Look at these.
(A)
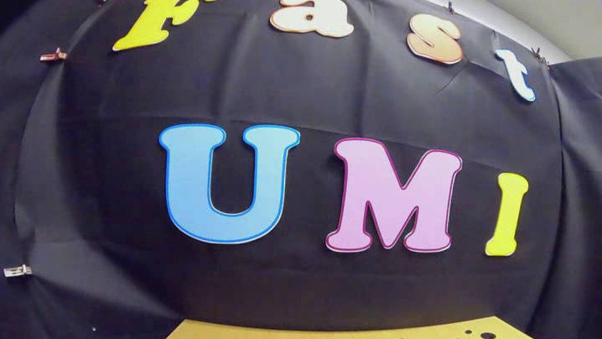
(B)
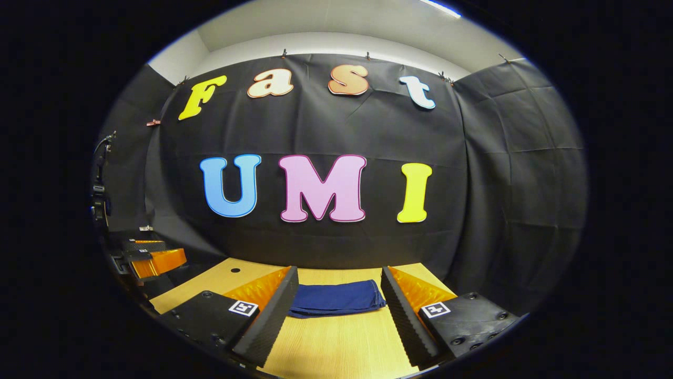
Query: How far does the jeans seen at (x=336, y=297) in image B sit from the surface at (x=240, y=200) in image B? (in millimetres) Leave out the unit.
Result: 628
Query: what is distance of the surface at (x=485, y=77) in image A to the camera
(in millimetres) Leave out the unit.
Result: 719
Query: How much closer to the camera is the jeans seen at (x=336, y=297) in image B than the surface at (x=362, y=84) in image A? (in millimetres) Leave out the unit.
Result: 159
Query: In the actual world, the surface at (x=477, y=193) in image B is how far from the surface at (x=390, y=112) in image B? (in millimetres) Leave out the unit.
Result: 661
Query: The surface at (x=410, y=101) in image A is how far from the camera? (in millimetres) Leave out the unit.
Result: 698
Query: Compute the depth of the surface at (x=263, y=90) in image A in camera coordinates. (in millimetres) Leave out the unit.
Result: 665
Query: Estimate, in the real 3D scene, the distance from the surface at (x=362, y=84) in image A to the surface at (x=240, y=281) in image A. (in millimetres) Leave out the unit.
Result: 687
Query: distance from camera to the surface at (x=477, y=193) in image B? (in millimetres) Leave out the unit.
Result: 679
